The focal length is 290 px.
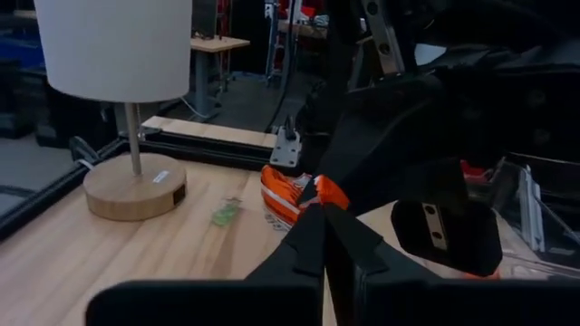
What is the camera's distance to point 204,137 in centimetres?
63.6

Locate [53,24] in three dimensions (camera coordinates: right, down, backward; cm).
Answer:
(-23.6, -13.9, -28.6)

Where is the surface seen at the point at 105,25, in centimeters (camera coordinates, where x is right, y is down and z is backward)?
(-18.4, -13.8, -28.6)

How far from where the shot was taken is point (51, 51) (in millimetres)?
300

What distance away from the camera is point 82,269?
0.324m

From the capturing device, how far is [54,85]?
1.034ft

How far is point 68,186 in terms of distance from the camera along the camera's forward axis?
0.433 m

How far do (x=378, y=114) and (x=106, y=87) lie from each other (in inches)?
11.59

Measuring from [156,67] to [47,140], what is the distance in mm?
2342

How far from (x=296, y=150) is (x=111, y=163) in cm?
32.1

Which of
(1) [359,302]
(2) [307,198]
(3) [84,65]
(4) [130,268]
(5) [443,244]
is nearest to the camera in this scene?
(1) [359,302]

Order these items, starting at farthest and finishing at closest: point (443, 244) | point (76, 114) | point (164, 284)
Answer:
point (76, 114) → point (443, 244) → point (164, 284)

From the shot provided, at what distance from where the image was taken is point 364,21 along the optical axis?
16.0 cm

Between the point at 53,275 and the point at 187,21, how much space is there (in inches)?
12.62

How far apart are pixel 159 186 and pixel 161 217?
0.046 metres

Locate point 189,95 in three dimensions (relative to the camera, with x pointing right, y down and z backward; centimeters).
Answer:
(-99.4, -68.3, -284.9)

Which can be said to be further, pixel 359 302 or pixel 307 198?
pixel 307 198

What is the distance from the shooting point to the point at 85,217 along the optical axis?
391mm

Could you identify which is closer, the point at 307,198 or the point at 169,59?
the point at 307,198

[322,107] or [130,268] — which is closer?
[130,268]

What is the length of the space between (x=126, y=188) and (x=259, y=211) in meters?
0.191

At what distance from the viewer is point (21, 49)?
2307mm

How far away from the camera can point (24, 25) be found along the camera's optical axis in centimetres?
266.0
